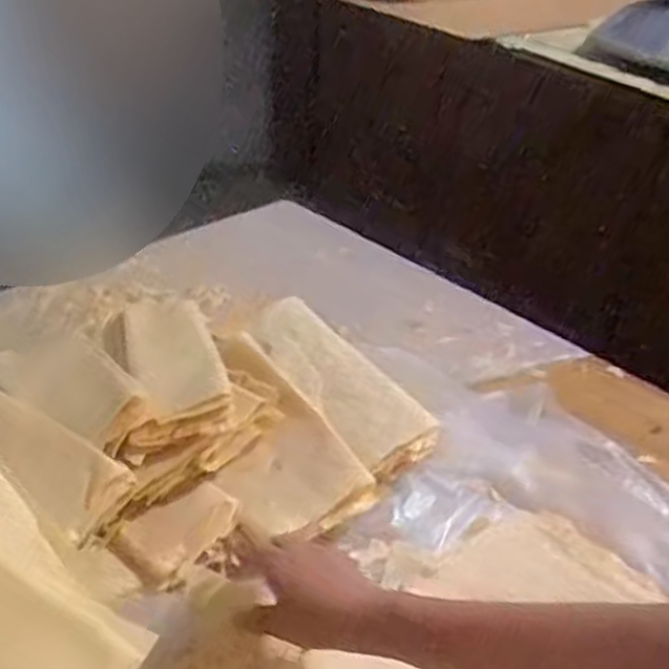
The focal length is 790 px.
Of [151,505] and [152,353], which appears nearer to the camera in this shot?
[151,505]

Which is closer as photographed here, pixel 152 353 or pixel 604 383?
pixel 152 353

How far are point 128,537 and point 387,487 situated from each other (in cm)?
26.9

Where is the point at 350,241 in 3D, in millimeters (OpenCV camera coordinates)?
(23, -150, 1329)

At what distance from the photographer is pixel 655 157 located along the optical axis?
144.9 centimetres

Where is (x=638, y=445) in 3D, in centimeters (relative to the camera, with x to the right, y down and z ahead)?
(34.1, 12.9, 91.9)

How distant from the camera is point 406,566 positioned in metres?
0.720

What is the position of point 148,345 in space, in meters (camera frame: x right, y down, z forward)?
(-0.207, 0.013, 0.863)

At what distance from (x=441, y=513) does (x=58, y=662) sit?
0.408 meters

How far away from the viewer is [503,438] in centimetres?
85.9

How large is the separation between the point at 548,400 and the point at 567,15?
1621mm

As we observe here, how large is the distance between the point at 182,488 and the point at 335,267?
0.587 meters

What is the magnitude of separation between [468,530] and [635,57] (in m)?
0.997

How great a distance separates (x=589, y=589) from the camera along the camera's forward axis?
702mm

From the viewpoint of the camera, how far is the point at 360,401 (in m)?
0.842

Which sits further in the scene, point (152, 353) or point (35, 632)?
point (152, 353)

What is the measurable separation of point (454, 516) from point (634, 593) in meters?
0.175

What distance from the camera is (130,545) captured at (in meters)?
0.711

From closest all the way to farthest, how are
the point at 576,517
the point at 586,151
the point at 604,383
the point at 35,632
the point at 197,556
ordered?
1. the point at 35,632
2. the point at 197,556
3. the point at 576,517
4. the point at 604,383
5. the point at 586,151

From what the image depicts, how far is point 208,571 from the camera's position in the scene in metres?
0.688

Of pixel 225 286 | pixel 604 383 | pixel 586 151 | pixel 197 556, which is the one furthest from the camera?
pixel 586 151

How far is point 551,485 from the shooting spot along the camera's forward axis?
0.830 metres

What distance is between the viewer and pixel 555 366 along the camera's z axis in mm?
1033
